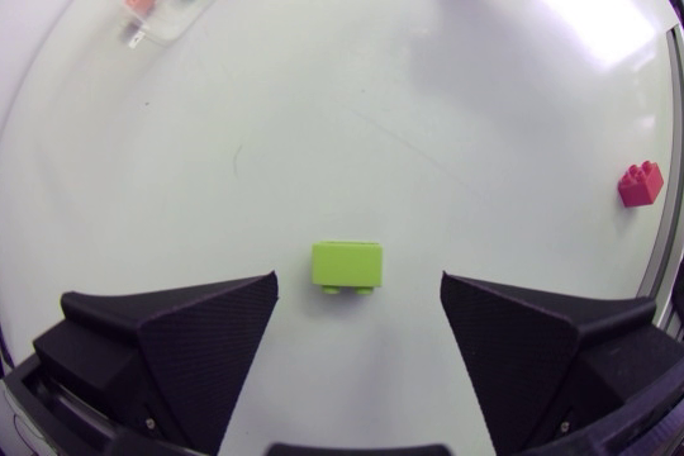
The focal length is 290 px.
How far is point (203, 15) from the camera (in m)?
0.177
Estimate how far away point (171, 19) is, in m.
0.178
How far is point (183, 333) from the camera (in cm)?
5.1
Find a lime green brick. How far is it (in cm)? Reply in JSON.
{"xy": [346, 260], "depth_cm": 12.7}
